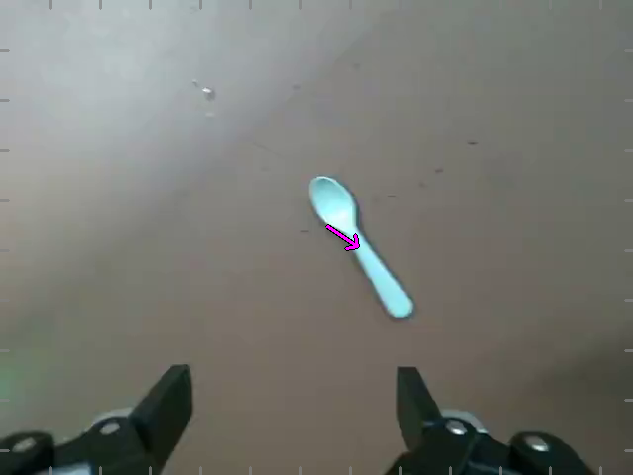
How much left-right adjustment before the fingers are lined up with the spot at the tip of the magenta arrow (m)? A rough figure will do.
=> 0.04 right
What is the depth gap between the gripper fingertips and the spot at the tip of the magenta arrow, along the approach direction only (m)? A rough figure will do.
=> 0.21
